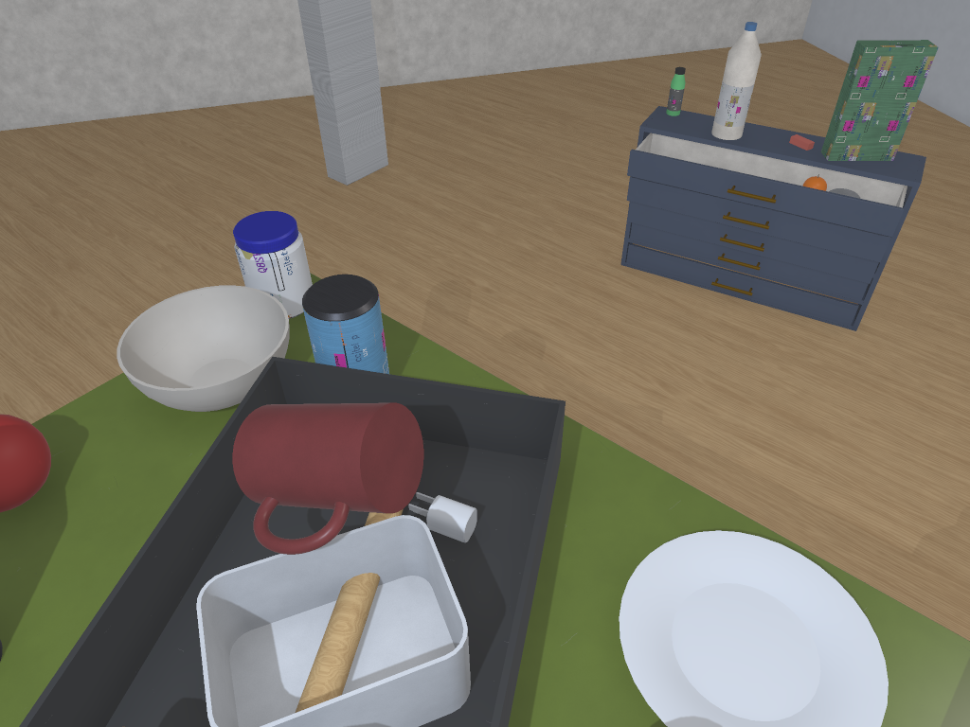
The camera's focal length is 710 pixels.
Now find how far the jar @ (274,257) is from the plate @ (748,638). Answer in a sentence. It's about 0.552 meters.
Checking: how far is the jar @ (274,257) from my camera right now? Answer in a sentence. The jar @ (274,257) sits about 0.729 meters away.
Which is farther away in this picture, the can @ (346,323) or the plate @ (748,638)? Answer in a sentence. The can is the farther one.
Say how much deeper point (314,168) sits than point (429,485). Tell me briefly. About 2.485 meters.
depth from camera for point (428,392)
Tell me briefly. Somewhere near 0.605 meters.
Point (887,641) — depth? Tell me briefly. About 0.505 meters from the camera.
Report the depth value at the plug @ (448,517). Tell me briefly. 0.553 meters.
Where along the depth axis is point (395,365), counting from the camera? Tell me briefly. Around 0.728 meters.
